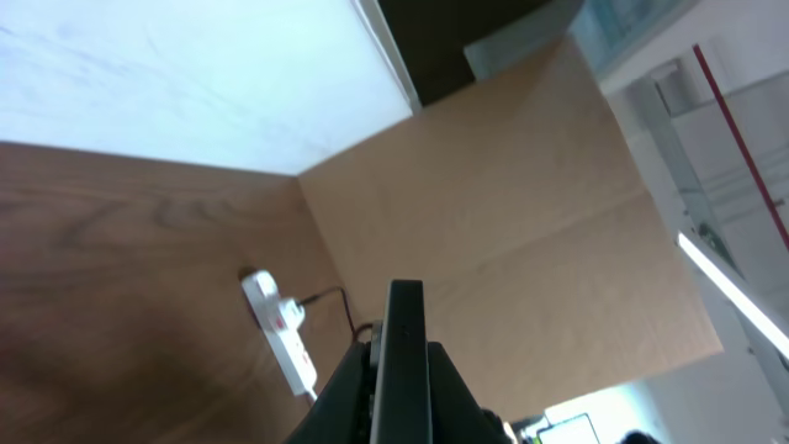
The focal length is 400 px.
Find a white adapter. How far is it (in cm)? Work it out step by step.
Location: (277, 312)
Endpoints: (257, 272), (315, 382)
Apparent span = √((315 − 257)² + (382 − 272)²) = 124 px
Actual span ≈ 20.8 cm
Depth = focal length × actual span ÷ apparent span = 400 × 20.8 ÷ 124 = 67.1 cm
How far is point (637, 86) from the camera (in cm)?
313.0
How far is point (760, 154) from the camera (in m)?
2.650
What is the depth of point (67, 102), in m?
0.370
